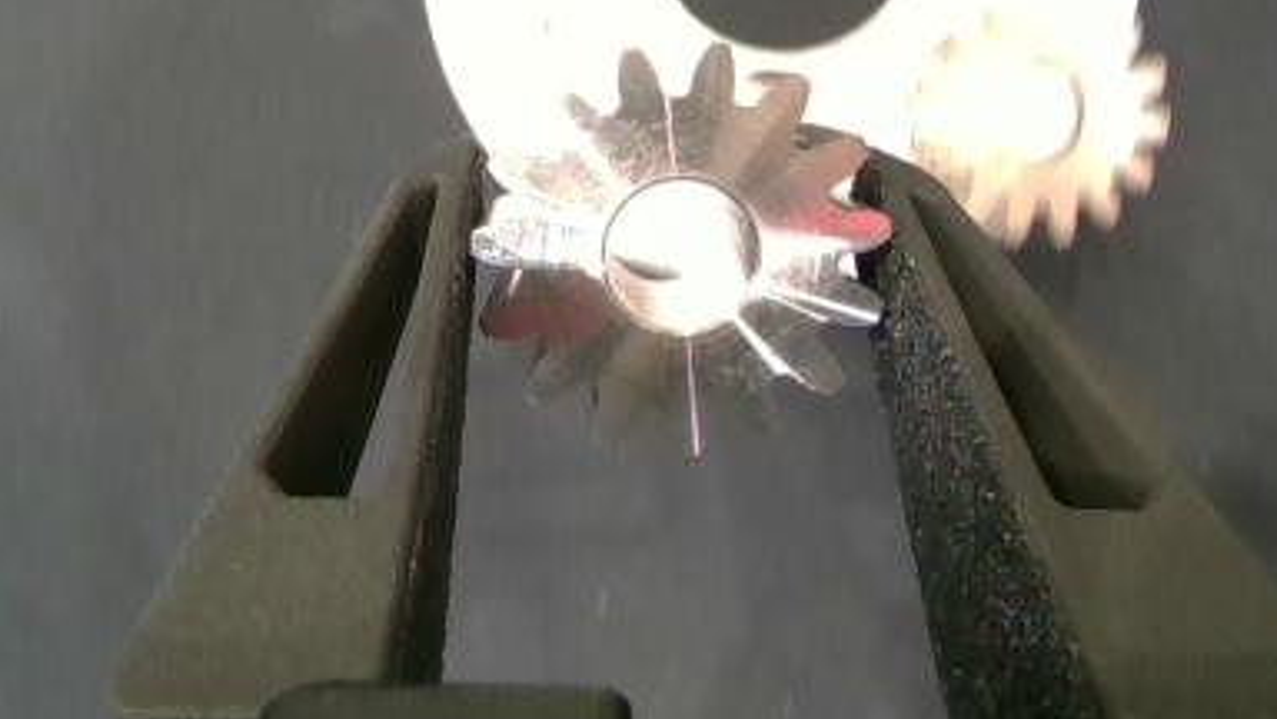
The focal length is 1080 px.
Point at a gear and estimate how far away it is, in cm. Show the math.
Position in the image: (1035, 108)
Edges: (917, 121), (1162, 144)
Apparent size = √((1162 - 917)² + (144 - 121)²) = 246 px
True size ≈ 4.2 cm
Distance = focal length · true size / apparent size = 1080 · 4.2 / 246 = 18.4 cm
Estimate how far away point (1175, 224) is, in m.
0.218
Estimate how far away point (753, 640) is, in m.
0.223
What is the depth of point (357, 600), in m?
0.069
